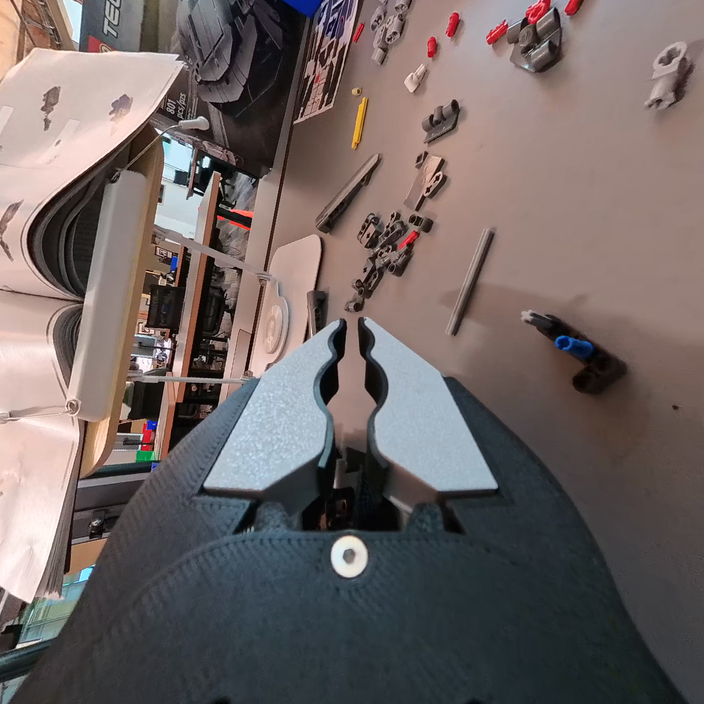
> Work out which of the blue pin at <583, 354> and the spot at <352, 216> is closer to the camera.
blue pin at <583, 354>
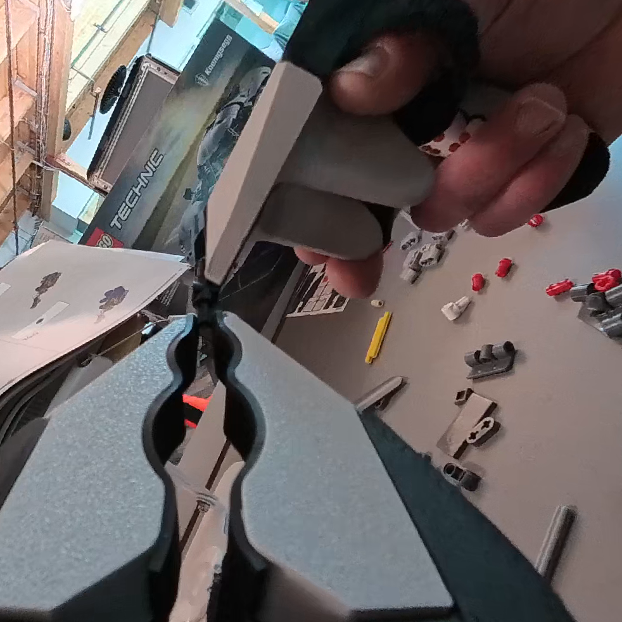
> Work out which of the spot at <548, 386> and the spot at <93, 588> is closer to the camera.
spot at <93, 588>
